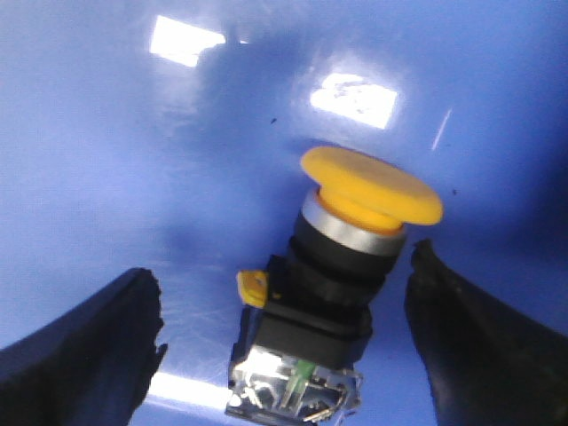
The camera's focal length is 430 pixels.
For this image, determine the depth of the point at 385,357. -> 15.4 cm
I need to know which of the point at 500,125 and the point at 366,212 is farther from the camera. -> the point at 500,125
Report the depth value at the point at 530,331. -> 7.6 cm
Checking: how far is the point at 6,288 from my camera right now? -> 14.6 cm
dist the point at 366,212 to the point at 530,331? -> 4.5 cm
how far between the point at 6,288 and the point at 274,222 -> 9.2 cm
